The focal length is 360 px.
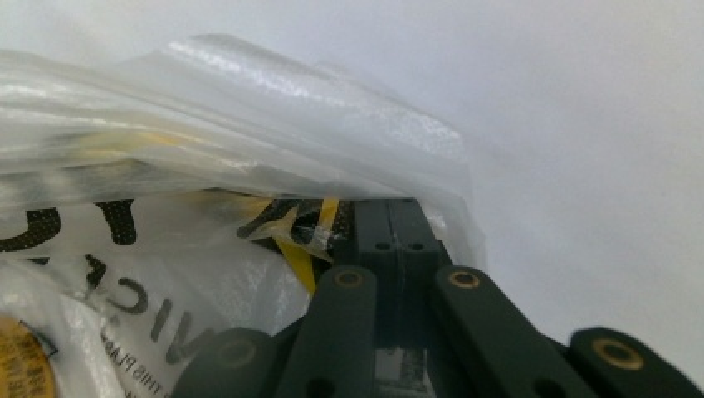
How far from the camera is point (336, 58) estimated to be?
13.4 cm

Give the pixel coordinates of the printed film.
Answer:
[206, 232]

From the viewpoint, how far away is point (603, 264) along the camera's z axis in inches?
4.32

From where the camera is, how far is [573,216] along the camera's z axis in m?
0.114

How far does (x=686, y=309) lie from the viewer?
0.105 m

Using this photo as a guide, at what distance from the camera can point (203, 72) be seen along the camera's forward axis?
119mm

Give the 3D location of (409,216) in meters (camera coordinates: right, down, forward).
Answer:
(0.015, 0.004, 0.091)

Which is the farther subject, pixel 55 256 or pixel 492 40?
pixel 492 40

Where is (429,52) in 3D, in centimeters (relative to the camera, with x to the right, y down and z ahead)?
(2.9, -5.5, 13.4)

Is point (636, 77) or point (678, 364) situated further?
point (636, 77)

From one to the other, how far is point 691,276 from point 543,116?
65 millimetres

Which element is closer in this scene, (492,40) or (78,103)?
(78,103)

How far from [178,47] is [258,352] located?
0.363ft

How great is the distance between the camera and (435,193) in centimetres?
9.9

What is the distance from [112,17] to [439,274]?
0.161 meters

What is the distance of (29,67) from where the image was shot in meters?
0.120

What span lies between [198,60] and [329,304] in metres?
0.098

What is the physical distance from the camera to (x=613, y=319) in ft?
0.344
